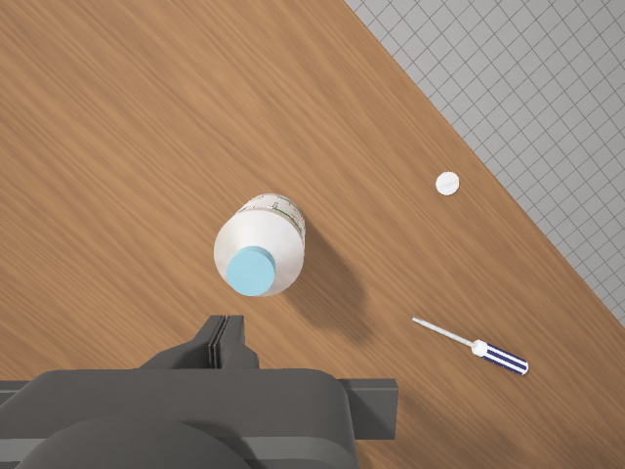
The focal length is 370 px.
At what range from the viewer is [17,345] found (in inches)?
15.35

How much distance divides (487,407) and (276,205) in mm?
340

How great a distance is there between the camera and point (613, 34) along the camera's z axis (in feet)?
3.030

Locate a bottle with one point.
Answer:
(262,246)

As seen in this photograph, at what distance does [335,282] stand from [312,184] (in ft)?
0.342

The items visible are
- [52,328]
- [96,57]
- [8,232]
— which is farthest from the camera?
[52,328]

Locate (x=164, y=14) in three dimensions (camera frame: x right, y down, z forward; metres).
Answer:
(-0.128, -0.191, 0.316)

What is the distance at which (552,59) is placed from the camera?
93.6cm

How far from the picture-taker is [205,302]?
381 mm

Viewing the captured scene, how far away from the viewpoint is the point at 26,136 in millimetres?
339

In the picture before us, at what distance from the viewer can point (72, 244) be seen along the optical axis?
364 millimetres

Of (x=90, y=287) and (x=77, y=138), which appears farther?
(x=90, y=287)

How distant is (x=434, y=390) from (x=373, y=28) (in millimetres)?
854

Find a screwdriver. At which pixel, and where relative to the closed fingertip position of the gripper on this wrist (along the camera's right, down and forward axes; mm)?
(482, 349), offset (217, 73, 207)

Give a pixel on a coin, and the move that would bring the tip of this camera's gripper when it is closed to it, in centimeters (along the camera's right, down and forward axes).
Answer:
(447,183), offset (17.1, -9.6, 17.9)

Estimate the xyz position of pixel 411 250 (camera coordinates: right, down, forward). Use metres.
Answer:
(0.100, 0.016, 0.370)

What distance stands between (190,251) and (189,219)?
3.3 centimetres

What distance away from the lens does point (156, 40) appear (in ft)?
1.053

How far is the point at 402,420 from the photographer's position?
41.8 centimetres
